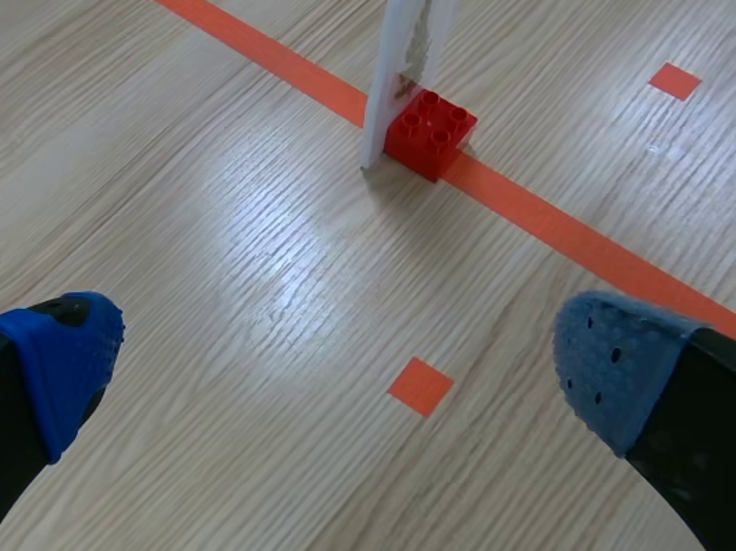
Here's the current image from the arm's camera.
**teleop here, will the tape square fit between the pads at 2 inches open?**
yes

**How far into the scene is the tape square, counting from the camera? Give it in inches.**
9.0 inches

